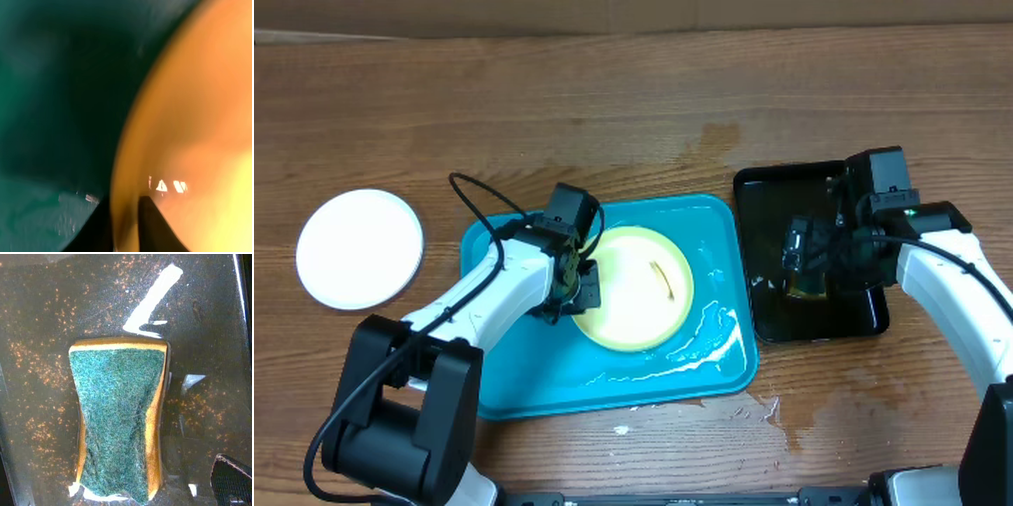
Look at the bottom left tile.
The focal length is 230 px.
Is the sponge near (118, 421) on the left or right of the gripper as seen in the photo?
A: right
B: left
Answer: A
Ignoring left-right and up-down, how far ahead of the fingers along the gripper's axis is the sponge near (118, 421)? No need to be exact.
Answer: 0.03 meters
